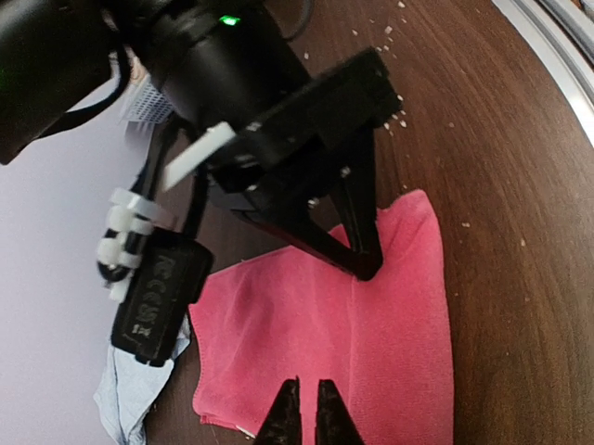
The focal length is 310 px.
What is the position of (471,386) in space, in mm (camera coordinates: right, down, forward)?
(85, 79, 131)

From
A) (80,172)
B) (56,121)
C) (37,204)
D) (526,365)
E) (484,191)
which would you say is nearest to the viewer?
(56,121)

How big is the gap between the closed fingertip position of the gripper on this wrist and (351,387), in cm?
7.6

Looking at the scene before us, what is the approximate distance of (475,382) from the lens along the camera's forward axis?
130 mm

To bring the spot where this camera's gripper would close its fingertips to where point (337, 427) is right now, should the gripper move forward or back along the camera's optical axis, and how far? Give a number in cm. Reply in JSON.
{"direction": "back", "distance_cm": 2.9}

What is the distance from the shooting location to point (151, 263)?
100 mm

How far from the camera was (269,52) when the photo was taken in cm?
10.2

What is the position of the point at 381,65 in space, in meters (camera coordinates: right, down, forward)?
(0.028, -0.062, 0.102)

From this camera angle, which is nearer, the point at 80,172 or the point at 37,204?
the point at 37,204

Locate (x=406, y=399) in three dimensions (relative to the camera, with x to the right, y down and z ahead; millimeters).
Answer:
(51, 84, 136)

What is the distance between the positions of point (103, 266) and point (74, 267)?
560 mm

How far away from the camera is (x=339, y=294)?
0.606 ft

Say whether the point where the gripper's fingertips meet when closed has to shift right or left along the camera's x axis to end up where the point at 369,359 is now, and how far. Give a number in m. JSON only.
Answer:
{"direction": "right", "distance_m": 0.033}

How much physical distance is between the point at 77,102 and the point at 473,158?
19.5cm

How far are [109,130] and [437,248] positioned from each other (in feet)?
2.466

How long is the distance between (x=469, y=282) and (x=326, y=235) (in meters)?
0.081

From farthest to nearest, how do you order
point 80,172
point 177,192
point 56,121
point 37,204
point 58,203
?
point 80,172, point 58,203, point 37,204, point 177,192, point 56,121

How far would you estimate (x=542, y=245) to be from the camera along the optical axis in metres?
0.123

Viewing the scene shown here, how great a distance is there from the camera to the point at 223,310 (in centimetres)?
26.7

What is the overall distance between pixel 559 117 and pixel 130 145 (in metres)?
0.786

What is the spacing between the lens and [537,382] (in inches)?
4.25

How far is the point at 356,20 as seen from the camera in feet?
0.843

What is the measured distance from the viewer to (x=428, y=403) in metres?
0.130

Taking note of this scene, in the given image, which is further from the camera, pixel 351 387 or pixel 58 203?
pixel 58 203

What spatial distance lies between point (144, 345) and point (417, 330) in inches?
4.88

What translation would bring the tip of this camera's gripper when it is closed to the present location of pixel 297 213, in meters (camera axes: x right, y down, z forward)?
(-0.004, -0.060, 0.030)

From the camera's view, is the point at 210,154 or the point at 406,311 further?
the point at 406,311
